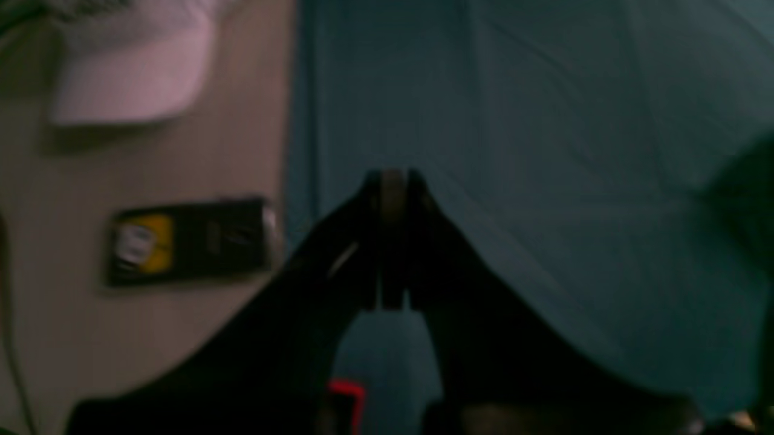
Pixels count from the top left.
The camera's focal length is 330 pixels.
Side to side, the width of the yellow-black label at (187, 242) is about 6.5 centimeters.
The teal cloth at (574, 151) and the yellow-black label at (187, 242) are 33.0 centimeters apart.
